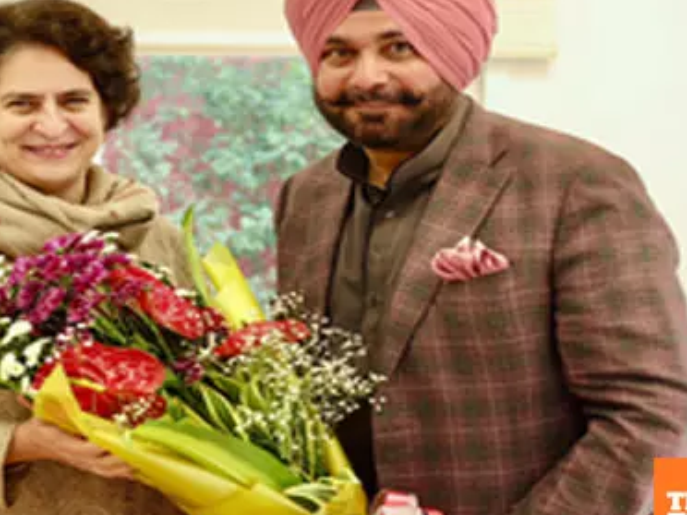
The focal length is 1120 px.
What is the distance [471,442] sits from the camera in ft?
5.21

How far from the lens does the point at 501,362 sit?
157cm

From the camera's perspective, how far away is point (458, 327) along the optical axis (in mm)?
1576

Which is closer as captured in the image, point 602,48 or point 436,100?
point 436,100

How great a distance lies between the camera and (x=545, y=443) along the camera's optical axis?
1607 mm

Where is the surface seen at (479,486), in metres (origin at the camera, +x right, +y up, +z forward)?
(0.19, -0.32, 1.59)

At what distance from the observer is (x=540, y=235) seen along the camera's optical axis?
5.11 ft

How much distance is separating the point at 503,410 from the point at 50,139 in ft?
2.64

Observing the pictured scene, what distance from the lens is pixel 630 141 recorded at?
288cm

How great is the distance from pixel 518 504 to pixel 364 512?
0.82ft

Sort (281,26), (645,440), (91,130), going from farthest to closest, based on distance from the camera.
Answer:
(281,26) → (91,130) → (645,440)

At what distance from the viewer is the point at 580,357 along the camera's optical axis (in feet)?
5.07

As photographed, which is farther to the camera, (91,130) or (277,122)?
(277,122)

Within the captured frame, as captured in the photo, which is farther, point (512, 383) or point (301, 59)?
point (301, 59)

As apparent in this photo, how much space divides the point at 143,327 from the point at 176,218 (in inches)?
63.2

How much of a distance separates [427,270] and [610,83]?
148 cm

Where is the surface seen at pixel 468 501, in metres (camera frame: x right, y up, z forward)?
(0.18, -0.35, 1.60)

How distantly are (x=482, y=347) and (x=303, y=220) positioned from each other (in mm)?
424

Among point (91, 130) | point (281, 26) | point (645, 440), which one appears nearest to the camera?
point (645, 440)

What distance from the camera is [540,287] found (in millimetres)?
1561

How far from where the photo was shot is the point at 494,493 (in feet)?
5.24

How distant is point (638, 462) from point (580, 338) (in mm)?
180

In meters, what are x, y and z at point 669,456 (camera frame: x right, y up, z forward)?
(0.44, -0.27, 1.53)
